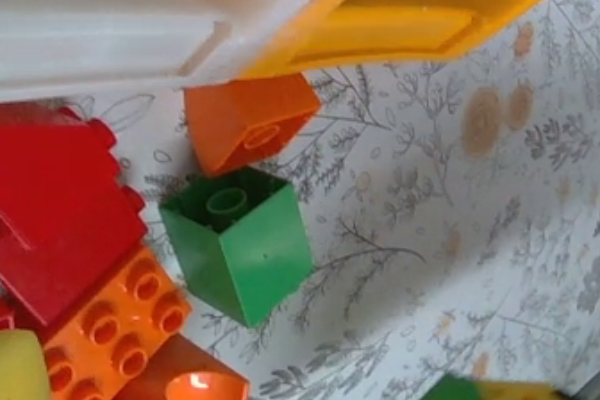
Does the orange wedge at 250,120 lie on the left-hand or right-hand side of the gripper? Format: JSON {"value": "left"}
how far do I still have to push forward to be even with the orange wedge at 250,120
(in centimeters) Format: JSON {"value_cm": 11.5}
